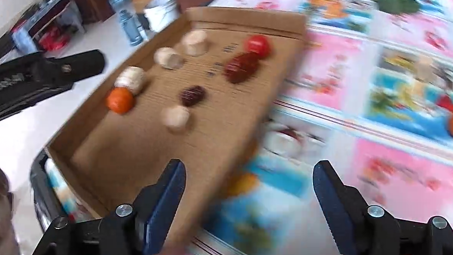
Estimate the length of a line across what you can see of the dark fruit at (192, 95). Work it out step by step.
Real span ≈ 2.8 cm
Opposite edges: (180, 100), (205, 90)
Span in the image = √((205 − 180)² + (100 − 90)²) = 27 px
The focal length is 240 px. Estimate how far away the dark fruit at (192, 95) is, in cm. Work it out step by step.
Distance = focal length × real span / span in the image = 240 × 2.8 / 27 = 24.9 cm
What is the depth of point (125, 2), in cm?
334.9
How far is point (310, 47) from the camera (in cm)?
28.8
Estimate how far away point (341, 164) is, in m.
0.175
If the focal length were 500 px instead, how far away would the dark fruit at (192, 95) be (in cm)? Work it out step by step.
Distance = focal length × real span / span in the image = 500 × 2.8 / 27 = 51.9 cm
